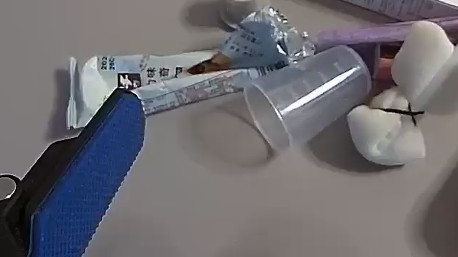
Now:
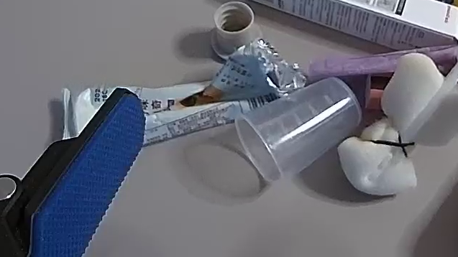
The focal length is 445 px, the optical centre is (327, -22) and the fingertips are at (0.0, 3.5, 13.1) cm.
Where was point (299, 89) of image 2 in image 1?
[308, 57]
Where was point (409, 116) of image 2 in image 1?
[419, 85]
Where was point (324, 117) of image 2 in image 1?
[334, 84]
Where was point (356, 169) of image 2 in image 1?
[365, 138]
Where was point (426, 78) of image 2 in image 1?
[435, 47]
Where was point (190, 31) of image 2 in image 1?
[199, 0]
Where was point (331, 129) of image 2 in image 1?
[341, 97]
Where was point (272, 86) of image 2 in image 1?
[282, 53]
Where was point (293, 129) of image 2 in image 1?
[303, 96]
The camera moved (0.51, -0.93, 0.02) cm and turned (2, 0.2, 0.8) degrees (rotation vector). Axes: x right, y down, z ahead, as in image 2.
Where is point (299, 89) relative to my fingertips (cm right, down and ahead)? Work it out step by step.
Match in image 1: (308, 57)
Lens distortion: too large to triangulate
Depth ≈ 24.1 cm
Right of the camera = (x - centre x) · depth / focal length = (299 - 327) · 24.1 / 445 = -1.5 cm
Down from the camera = (y - centre y) · depth / focal length = (89 - (-22)) · 24.1 / 445 = 6.0 cm
Offset = (right, down, depth) - fingertips = (-1.5, 6.0, 24.1) - (0.0, 3.5, 13.1) = (-1.5, 2.5, 11.0) cm
Between the fingers? no
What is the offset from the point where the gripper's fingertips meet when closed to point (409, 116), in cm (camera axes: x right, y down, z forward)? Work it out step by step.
Match in image 1: (419, 85)
Lens distortion: too large to triangulate
Depth ≈ 20.9 cm
Right of the camera ≈ 4.0 cm
Down from the camera ≈ 6.8 cm
Offset = (right, down, depth) - fingertips = (4.0, 6.8, 20.9) - (0.0, 3.5, 13.1) = (4.0, 3.3, 7.8) cm
Between the fingers? no
